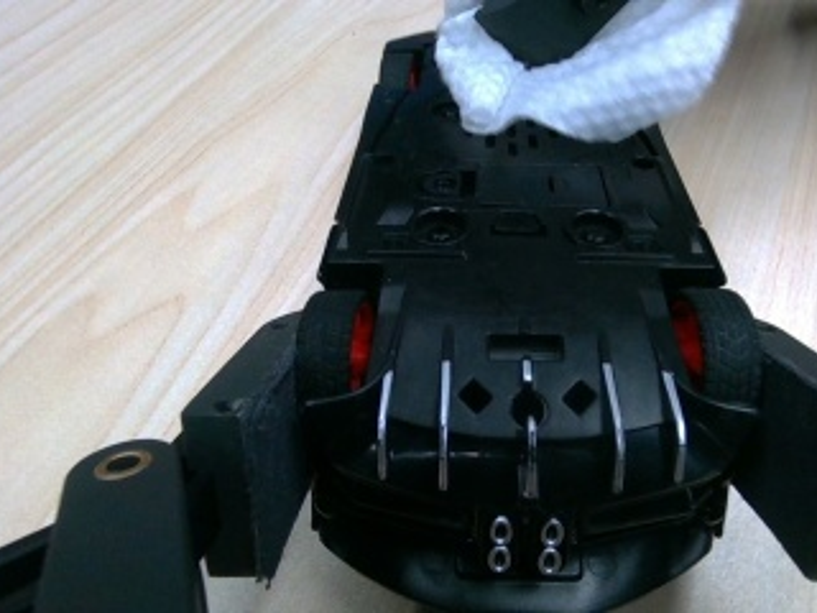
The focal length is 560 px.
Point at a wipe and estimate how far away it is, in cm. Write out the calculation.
Pixel: (639, 72)
Opposite edges: (440, 70), (716, 70)
Apparent size = 716 − 440 = 276 px
Physical size ≈ 5.4 cm
Depth = focal length × physical size ÷ apparent size = 560 × 5.4 ÷ 276 = 11.0 cm
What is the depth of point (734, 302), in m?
0.08
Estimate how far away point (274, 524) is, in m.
0.07
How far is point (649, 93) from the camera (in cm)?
11.0
